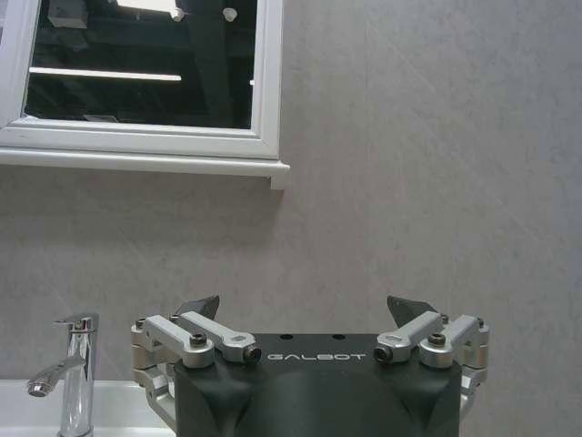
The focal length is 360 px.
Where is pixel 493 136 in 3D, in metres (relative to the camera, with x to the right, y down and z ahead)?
(0.447, -0.185, 0.758)

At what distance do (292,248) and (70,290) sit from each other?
41.9 cm

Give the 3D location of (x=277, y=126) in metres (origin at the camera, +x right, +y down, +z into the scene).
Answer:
(-0.015, -0.163, 0.607)

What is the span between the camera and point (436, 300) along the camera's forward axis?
693 mm

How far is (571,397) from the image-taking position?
682 millimetres

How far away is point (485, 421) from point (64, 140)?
90.5cm

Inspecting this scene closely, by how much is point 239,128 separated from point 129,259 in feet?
1.050

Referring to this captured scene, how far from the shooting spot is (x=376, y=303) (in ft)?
2.242

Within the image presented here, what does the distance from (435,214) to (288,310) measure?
35.5cm

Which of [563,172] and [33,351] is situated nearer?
[33,351]

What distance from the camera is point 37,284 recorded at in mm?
647

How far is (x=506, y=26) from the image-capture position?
2.628 feet

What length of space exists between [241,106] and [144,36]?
0.222 metres

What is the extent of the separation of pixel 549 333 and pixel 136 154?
2.797 feet

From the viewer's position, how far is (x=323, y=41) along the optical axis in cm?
76.8

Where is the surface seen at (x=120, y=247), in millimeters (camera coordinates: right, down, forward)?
(-313, 49, 667)

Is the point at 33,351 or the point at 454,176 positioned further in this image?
the point at 454,176

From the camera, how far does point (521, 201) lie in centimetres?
73.8

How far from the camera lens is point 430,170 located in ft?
2.414

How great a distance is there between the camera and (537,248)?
725 mm
